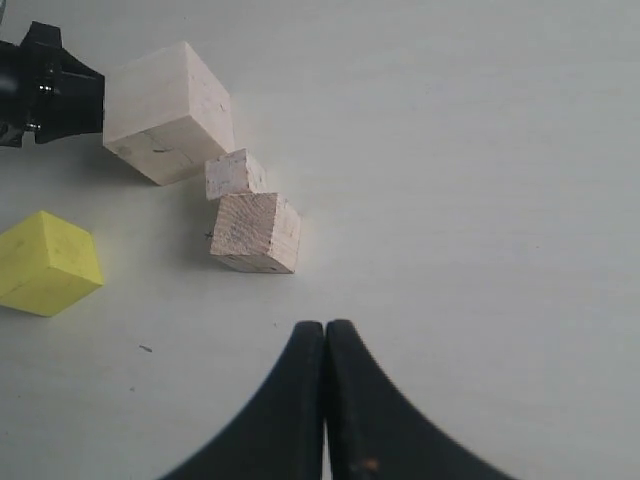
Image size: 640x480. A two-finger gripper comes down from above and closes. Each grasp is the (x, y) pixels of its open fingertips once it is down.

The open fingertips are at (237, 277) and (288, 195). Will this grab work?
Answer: Yes

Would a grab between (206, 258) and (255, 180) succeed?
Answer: No

